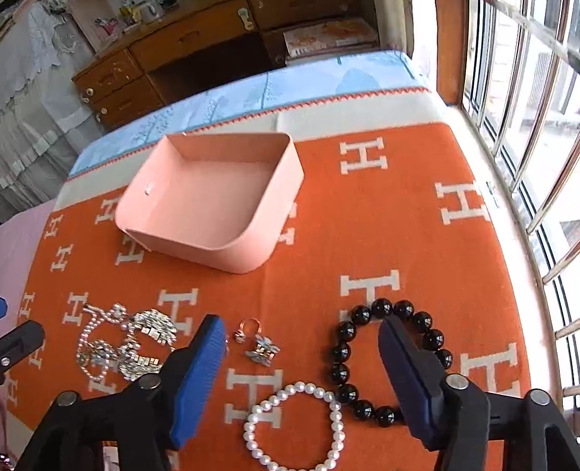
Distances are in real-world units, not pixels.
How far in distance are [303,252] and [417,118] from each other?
0.745 ft

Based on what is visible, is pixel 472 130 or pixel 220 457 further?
pixel 472 130

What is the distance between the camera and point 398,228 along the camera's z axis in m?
0.256

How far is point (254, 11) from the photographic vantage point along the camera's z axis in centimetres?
87.9

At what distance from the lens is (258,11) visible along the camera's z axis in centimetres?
87.8

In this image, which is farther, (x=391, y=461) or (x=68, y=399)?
(x=391, y=461)

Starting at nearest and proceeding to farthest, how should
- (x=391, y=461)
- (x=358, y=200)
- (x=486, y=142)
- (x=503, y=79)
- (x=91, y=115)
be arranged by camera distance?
(x=391, y=461)
(x=358, y=200)
(x=503, y=79)
(x=486, y=142)
(x=91, y=115)

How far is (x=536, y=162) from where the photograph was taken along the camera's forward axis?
0.514 meters

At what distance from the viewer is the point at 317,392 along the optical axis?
202 millimetres

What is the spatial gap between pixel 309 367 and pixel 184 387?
159 mm

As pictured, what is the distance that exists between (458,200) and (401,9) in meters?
0.488

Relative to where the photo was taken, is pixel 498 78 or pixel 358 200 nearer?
pixel 358 200

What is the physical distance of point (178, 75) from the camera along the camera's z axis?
126.2 centimetres

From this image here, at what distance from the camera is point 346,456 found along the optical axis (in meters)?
0.174

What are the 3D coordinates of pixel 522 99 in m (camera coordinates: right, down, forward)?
(0.559, -0.340, 0.513)

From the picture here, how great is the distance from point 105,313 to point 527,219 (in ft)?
2.726

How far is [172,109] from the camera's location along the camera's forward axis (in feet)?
1.558

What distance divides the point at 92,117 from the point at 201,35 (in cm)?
81.3

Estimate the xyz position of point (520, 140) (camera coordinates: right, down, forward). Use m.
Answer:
(0.592, -0.254, 0.580)

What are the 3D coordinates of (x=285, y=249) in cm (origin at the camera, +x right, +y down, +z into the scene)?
(-0.4, 1.2, 27.2)

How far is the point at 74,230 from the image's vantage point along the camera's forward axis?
1.280ft

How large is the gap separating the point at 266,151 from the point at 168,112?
0.276m

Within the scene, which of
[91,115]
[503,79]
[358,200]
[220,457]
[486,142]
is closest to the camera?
[220,457]
